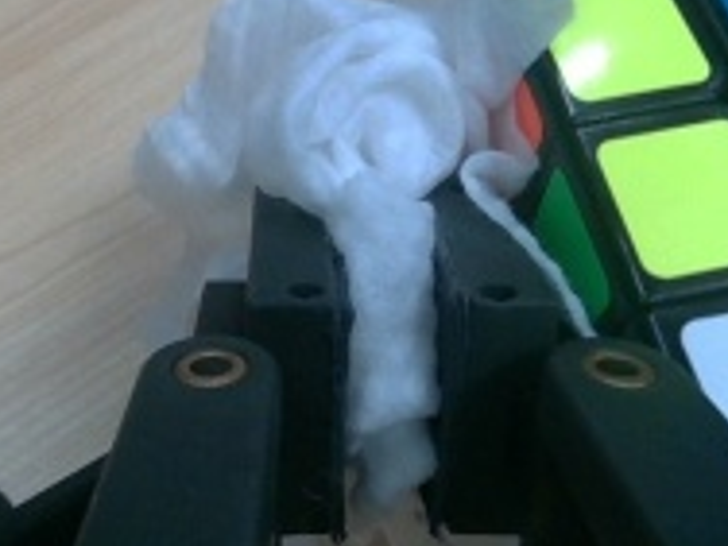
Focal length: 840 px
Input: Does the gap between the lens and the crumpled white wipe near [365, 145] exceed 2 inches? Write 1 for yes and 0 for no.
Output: 1
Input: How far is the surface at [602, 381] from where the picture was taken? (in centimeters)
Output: That's 7.1 centimeters.
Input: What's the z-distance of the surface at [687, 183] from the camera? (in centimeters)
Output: I'd say 8.8 centimeters.
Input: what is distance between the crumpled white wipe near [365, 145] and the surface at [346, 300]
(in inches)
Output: The distance is about 0.8 inches.
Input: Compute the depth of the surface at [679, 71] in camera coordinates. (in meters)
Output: Somewhere near 0.094 meters.
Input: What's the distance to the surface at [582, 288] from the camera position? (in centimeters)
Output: I'd say 9.2 centimeters.
